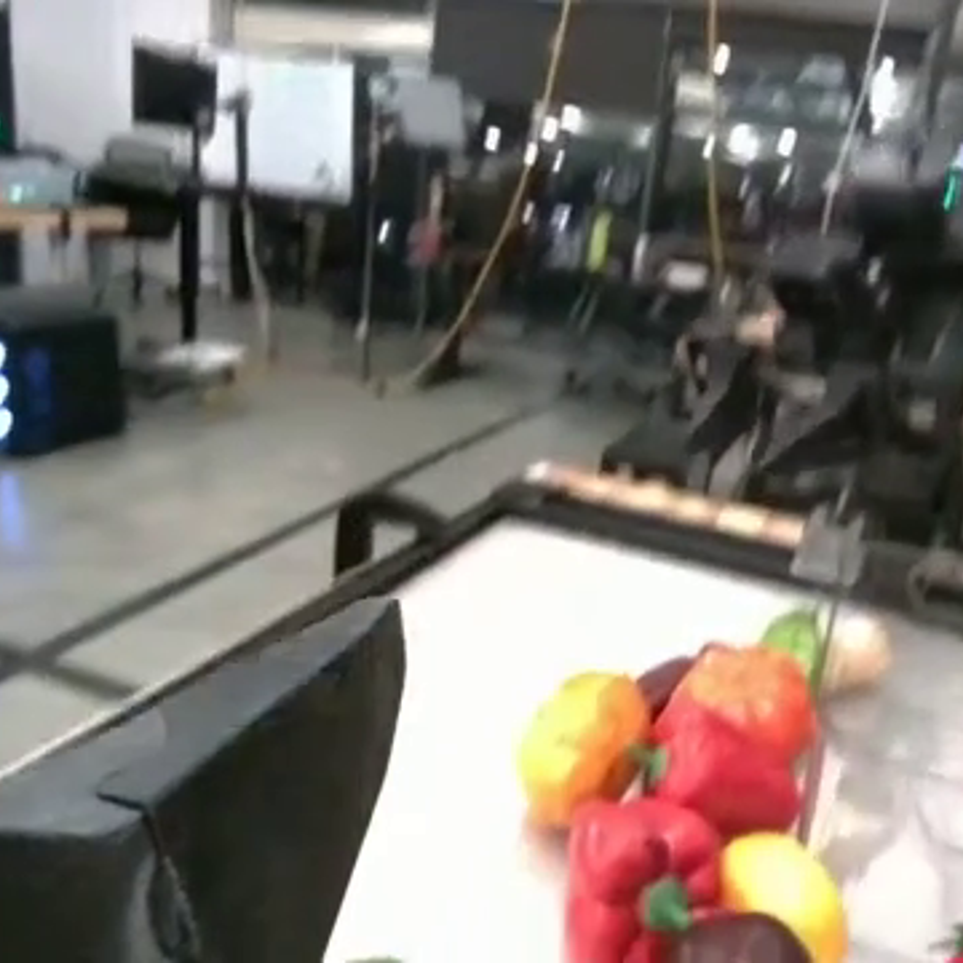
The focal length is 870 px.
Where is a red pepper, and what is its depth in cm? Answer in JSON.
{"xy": [640, 846], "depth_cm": 34.5}
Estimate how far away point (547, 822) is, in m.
0.424
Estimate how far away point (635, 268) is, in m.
4.285
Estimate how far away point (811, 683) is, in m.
0.535
